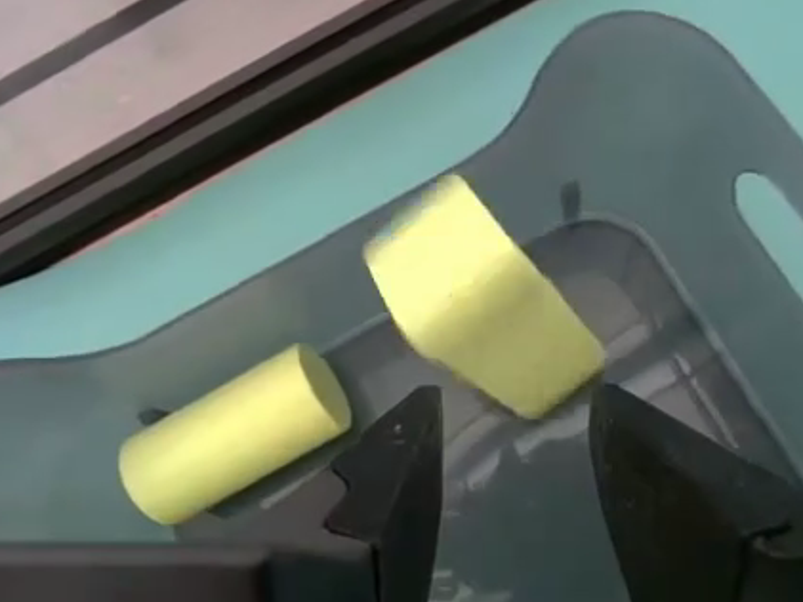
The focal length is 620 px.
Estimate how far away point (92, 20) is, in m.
1.368
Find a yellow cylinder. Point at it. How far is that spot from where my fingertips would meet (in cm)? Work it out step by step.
Where the fingertips would meet: pixel (514, 418), depth ≈ 11.0 cm
Yellow cylinder: pixel (233, 435), depth ≈ 17.7 cm
Ahead = object depth - fingertip depth = 17.7 - 11.0 = 6.7 cm
Right of the fingertips ≈ -7.4 cm
Down from the fingertips ≈ 1.7 cm
Distance = √(ahead² + right² + down²) = √(6.7² + (-7.4)² + 1.7²) = 10.1 cm
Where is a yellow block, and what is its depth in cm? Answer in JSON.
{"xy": [481, 324], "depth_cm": 15.5}
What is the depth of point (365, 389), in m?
0.205
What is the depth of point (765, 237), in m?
0.194
